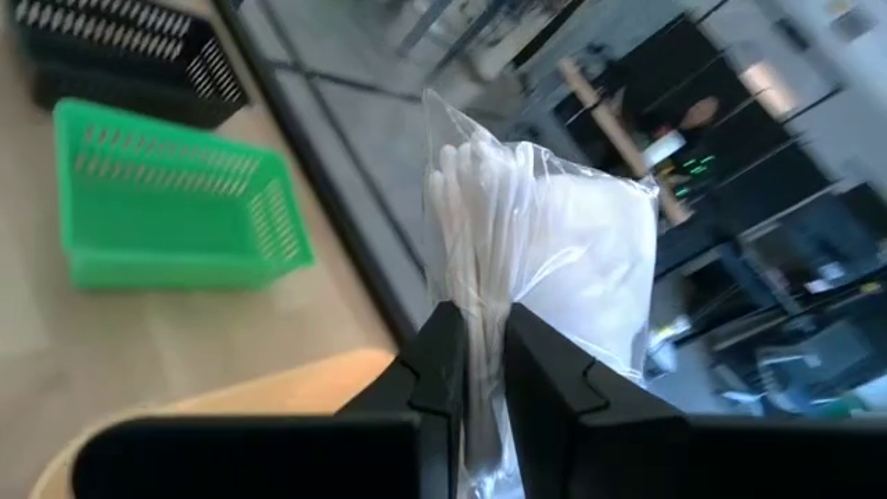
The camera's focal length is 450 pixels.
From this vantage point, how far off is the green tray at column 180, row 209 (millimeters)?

354mm

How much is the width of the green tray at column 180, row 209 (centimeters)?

15.5cm

